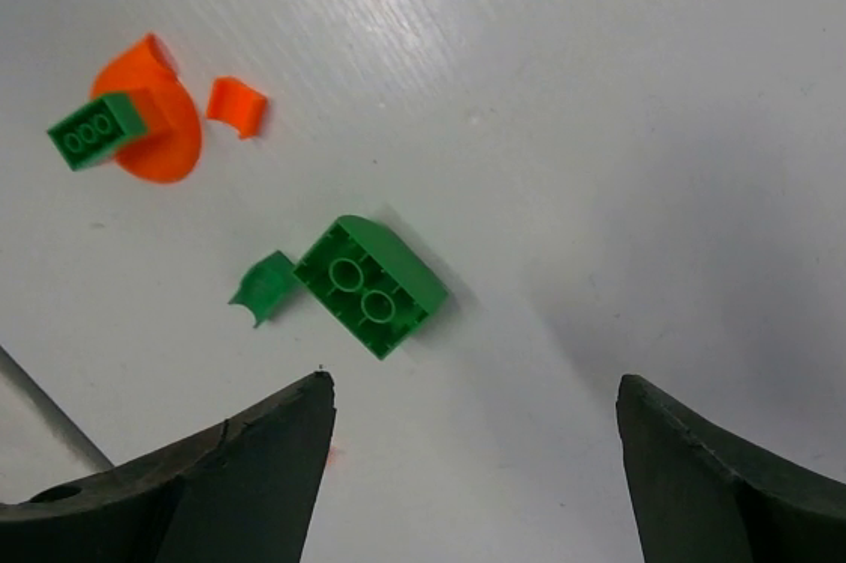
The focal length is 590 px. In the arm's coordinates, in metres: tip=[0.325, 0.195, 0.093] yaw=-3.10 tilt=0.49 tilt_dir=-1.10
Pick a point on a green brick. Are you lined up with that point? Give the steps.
Green brick: at (369, 286)
Spot straight below the gripper: (528, 273)
Offset right in the picture ≈ -0.055 m
Offset up in the picture ≈ -0.002 m
Picture right, in the arm's axes = (cos(yaw), sin(yaw)) = (cos(-3.10), sin(-3.10)) = (-0.999, -0.042)
Picture up, in the arm's axes = (-sin(yaw), cos(yaw)) = (0.042, -0.999)
Move = offset right · picture right + offset up · picture up = -0.055 · (-0.999, -0.042) + (-0.002) · (0.042, -0.999) = (0.055, 0.004) m
Target = tip + move = (0.325, 0.195) + (0.055, 0.004) = (0.380, 0.199) m
Length of the move = √(0.055² + 0.004²) = 0.055 m
Lined up (within 0.02 m)? 0.055 ≥ 0.02, so no
